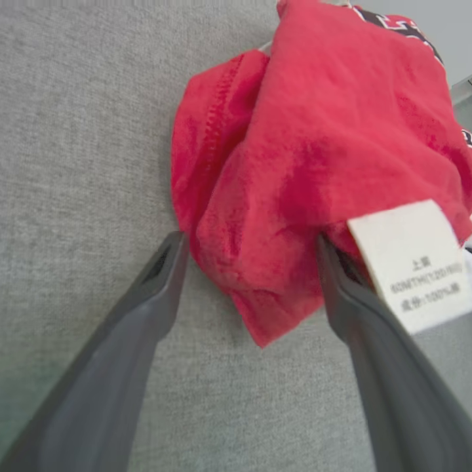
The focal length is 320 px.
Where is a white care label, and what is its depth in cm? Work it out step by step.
Location: (406, 240)
Edges: (393, 208), (443, 322)
Span in pixels = sqrt((443 - 393)^2 + (322 - 208)^2) = 124 px
Real span: about 3.1 cm
Distance from the camera = focal length * real span / span in pixels = 320 * 3.1 / 124 = 8.0 cm
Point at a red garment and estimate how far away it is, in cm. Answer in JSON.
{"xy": [318, 141], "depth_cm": 9.1}
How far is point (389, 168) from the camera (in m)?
0.092
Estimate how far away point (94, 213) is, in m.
0.105
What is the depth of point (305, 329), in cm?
15.0
